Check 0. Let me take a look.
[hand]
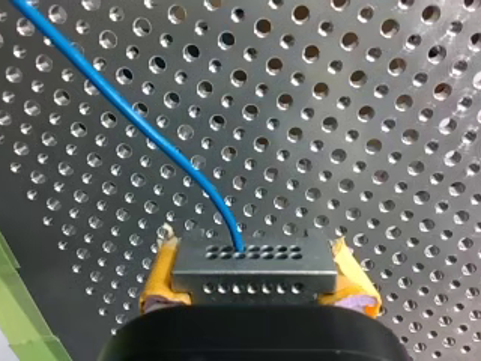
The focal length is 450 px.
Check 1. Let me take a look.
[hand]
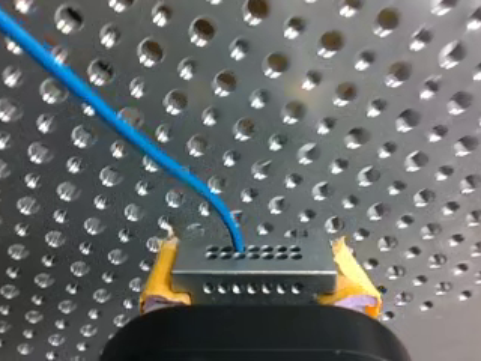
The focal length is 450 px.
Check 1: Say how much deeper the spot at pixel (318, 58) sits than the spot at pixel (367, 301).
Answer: ~2.0 inches.
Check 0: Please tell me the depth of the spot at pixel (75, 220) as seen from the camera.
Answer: ~11.7 inches.
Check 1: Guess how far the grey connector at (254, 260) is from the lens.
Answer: ~4.5 inches.
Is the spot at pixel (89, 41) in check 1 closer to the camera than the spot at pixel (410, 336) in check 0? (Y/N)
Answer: Y.
